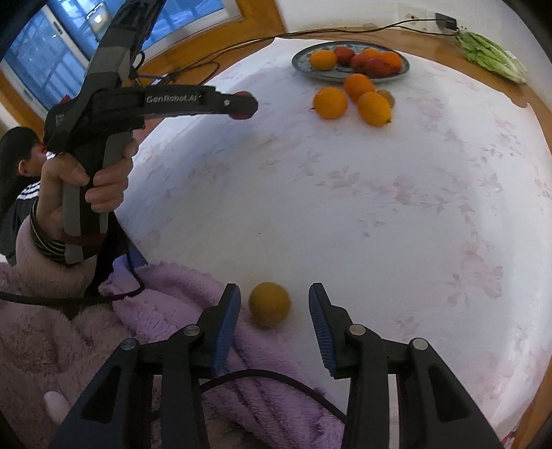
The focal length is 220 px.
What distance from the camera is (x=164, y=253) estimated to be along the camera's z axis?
188 mm

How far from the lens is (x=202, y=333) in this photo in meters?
0.073

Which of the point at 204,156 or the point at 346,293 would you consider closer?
the point at 346,293

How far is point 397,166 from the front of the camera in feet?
0.531

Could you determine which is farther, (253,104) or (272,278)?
(253,104)

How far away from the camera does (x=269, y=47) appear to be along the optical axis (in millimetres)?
376

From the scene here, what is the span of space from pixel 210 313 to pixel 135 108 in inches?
4.77

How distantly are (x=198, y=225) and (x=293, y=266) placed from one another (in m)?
0.096

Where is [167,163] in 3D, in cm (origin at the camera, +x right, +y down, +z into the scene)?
(-14.1, -8.0, 25.0)

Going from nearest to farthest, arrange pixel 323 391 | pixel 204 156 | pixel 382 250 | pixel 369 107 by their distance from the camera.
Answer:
1. pixel 323 391
2. pixel 382 250
3. pixel 369 107
4. pixel 204 156

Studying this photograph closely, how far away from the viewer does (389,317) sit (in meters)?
0.117

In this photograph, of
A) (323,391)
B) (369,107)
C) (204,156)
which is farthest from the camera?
(204,156)

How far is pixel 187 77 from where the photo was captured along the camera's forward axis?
451 mm

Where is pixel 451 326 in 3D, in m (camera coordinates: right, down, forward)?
(0.117, 0.066, 0.098)

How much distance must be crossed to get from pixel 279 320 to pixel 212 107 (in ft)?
0.481

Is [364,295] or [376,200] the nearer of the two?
[364,295]

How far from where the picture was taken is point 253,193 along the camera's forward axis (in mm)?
188

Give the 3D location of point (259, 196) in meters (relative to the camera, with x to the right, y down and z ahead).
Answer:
(-0.014, -0.024, 0.184)

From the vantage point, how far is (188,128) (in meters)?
0.274

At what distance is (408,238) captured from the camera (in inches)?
5.29

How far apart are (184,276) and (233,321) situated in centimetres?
8.9

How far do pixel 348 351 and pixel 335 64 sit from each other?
0.323 metres
